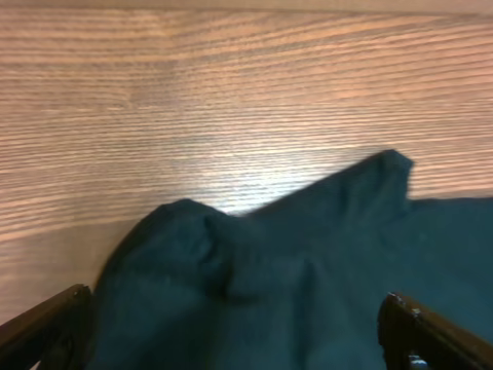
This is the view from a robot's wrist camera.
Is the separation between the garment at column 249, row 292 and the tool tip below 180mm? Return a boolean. true
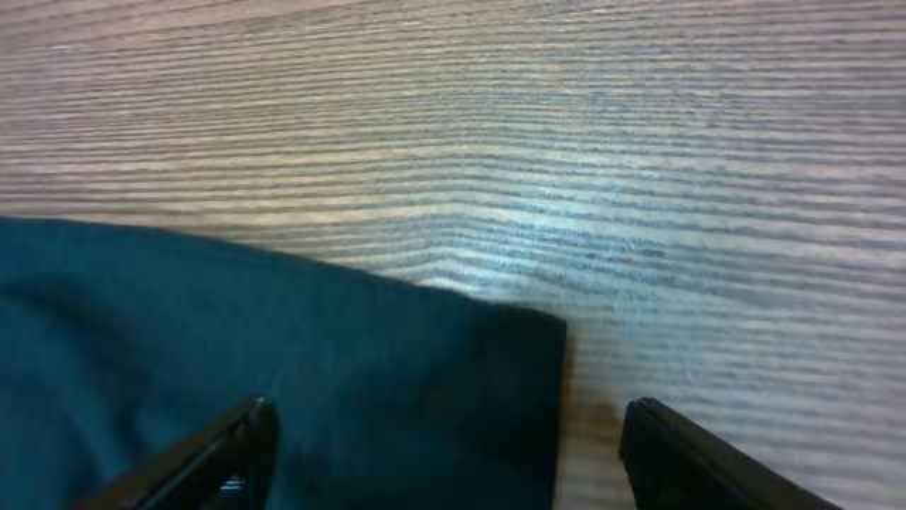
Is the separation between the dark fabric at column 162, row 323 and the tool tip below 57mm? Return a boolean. false
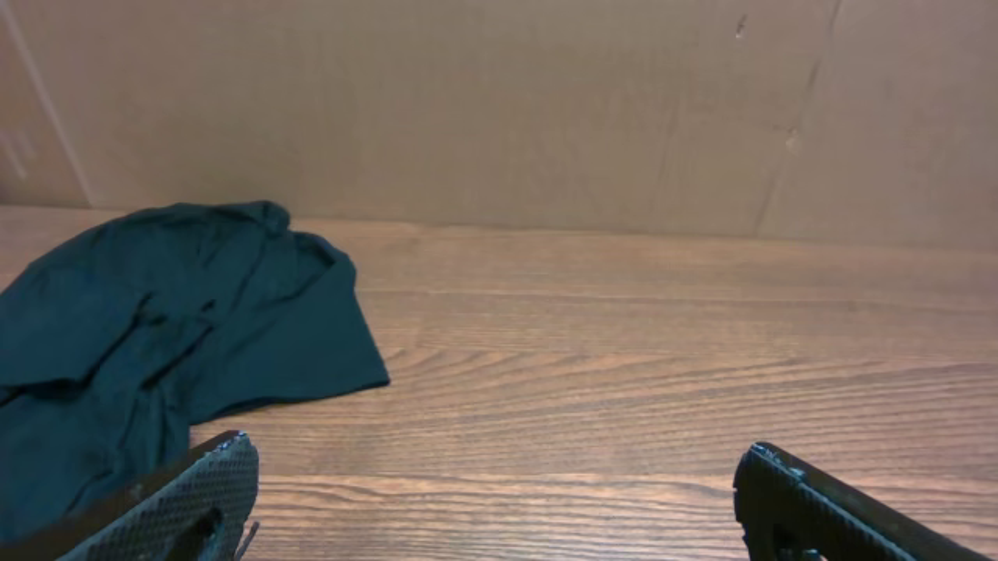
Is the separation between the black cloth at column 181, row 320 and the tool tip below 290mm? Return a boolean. false
